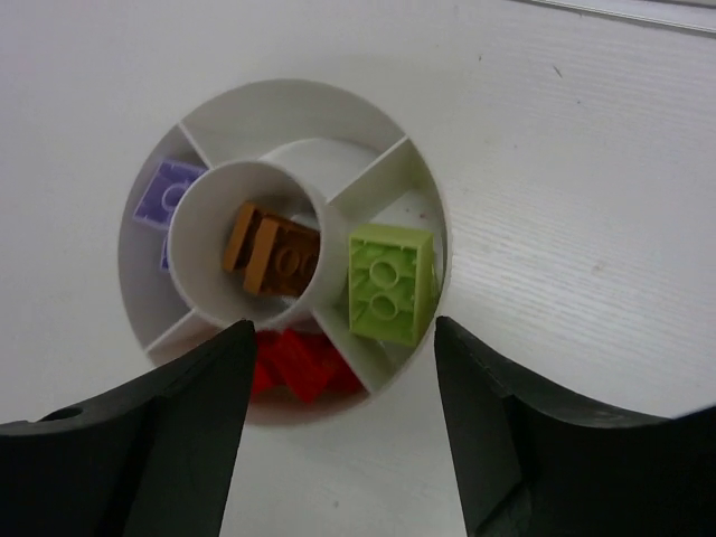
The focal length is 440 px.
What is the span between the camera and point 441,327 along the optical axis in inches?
5.39

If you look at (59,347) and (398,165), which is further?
(59,347)

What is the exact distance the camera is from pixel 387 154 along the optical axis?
172 mm

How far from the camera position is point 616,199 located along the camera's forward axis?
0.24 m

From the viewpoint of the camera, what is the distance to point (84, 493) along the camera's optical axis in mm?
59

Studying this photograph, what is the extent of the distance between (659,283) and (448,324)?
17.2cm

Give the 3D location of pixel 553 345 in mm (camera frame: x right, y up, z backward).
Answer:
(108, -41, -247)

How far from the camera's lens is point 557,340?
0.25 metres

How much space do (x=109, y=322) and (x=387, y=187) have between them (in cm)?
22.5

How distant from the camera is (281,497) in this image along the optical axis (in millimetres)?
273

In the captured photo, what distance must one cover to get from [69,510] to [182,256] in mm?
122

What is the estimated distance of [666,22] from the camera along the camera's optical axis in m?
0.25

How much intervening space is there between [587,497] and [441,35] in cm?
27.8

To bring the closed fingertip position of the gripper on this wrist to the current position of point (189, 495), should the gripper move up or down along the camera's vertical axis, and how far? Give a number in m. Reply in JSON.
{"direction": "down", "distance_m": 0.028}

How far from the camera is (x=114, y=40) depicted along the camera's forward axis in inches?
12.55

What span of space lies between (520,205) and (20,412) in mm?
370

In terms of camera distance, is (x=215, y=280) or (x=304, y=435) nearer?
(x=215, y=280)

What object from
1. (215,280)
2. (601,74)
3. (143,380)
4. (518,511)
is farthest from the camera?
(601,74)

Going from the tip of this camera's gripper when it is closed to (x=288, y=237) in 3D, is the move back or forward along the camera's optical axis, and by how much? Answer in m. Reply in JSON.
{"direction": "forward", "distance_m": 0.041}

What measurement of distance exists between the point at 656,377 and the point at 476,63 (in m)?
0.21

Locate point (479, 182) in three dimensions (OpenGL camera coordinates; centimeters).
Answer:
(7.0, 5.2, -26.0)

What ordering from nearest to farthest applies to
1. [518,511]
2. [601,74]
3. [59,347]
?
[518,511]
[601,74]
[59,347]

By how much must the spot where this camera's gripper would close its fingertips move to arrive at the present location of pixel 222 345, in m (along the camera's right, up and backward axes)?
(-0.032, 0.000, 0.032)

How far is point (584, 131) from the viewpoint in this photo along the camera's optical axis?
251 millimetres

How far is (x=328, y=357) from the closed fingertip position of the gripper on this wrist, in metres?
0.05

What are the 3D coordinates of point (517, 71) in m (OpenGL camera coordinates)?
(0.093, 0.119, -0.260)

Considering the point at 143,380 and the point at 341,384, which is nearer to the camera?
the point at 143,380
